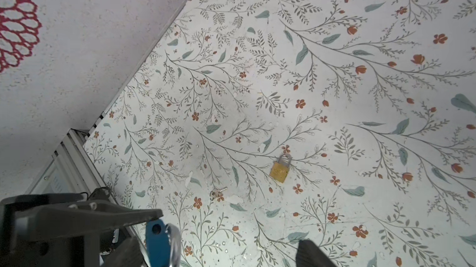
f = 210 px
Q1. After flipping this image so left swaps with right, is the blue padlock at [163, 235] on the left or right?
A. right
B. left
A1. A.

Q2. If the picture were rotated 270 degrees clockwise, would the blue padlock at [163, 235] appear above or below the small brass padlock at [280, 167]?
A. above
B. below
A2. B.

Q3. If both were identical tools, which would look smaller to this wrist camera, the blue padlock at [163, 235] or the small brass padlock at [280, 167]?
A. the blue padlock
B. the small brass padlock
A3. B.

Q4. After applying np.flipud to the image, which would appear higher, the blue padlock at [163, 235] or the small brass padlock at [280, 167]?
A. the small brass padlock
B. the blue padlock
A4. B.

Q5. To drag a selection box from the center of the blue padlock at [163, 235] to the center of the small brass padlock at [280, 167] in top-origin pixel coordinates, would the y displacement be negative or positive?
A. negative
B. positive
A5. A.

